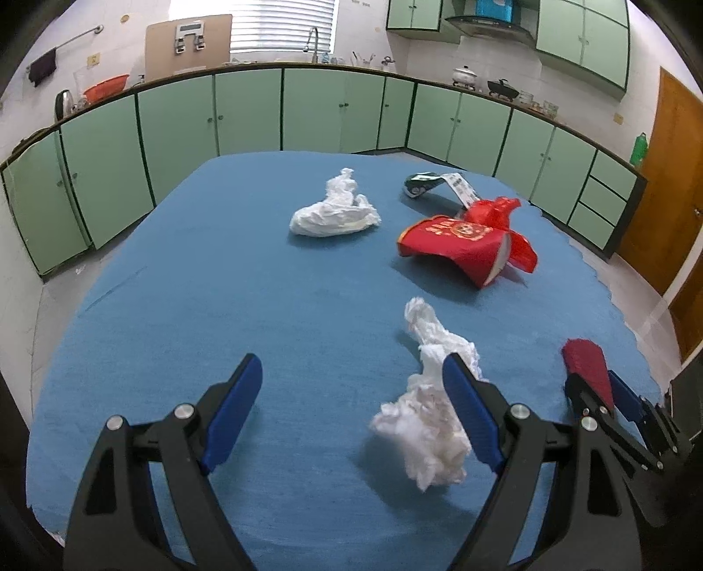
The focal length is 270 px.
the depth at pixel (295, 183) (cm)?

33.8 centimeters.

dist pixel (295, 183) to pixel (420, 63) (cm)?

318.0 centimeters.

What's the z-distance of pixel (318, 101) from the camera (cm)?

150.8 centimeters.

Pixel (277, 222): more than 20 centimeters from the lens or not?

Yes.

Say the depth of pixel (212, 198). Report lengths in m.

0.301 meters.

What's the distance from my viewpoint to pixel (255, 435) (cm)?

11.7 centimeters.

